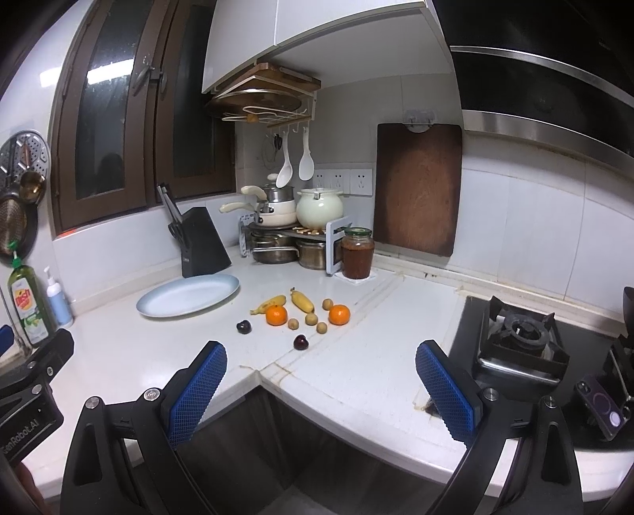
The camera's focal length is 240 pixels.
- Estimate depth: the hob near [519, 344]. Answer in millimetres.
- 341 mm
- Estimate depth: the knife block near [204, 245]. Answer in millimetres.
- 732 mm
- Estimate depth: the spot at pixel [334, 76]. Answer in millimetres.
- 610 mm
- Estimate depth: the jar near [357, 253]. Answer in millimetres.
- 702 mm
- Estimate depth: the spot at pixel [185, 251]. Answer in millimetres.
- 714 mm
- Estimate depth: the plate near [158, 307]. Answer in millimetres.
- 559 mm
